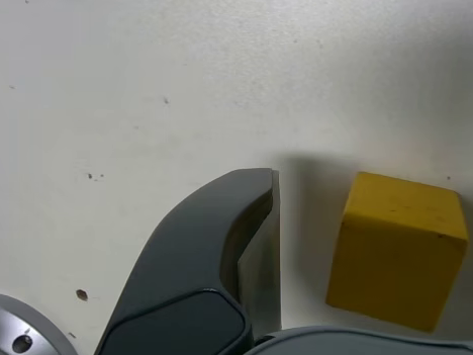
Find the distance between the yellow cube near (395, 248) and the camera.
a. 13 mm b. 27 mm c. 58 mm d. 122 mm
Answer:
d
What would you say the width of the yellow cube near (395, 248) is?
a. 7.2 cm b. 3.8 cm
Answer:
b
